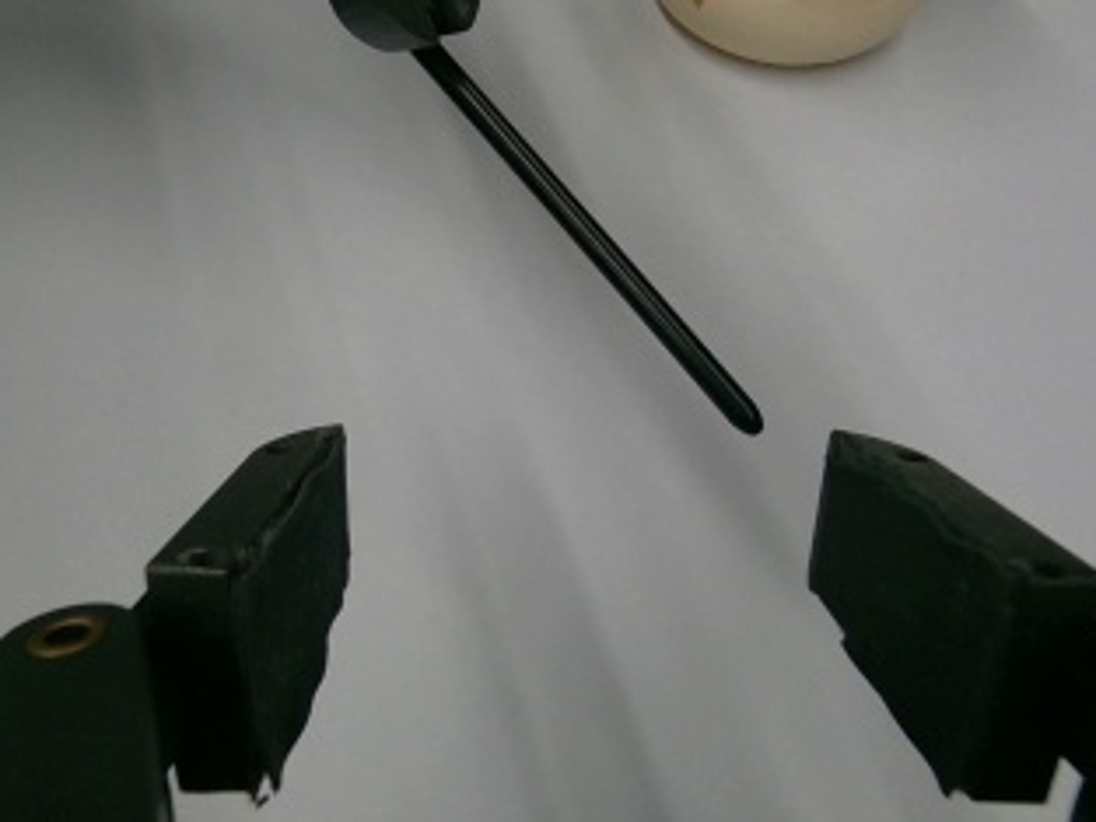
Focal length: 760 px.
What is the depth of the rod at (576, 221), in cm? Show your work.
Actual span ≈ 9.5 cm
Edges: (429, 50), (758, 431)
Apparent span = √((758 − 429)² + (431 − 50)²) = 503 px
Depth = focal length × actual span / apparent span = 760 × 9.5 / 503 = 14.4 cm
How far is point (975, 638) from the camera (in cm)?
7.1
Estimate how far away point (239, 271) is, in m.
0.23
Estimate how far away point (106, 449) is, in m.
0.20
